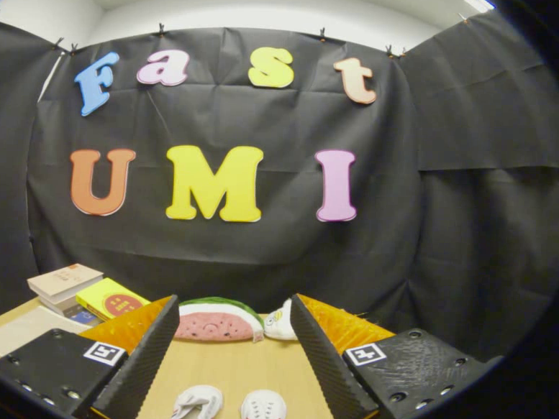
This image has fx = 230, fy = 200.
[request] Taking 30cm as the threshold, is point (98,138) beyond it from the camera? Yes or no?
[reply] Yes.
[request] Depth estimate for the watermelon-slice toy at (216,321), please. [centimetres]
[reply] Approximately 51.8cm.
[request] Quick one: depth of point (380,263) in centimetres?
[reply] Approximately 89.9cm.
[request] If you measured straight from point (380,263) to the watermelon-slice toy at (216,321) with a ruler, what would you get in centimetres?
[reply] Approximately 70.5cm.
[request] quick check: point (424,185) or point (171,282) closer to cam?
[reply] Point (171,282).
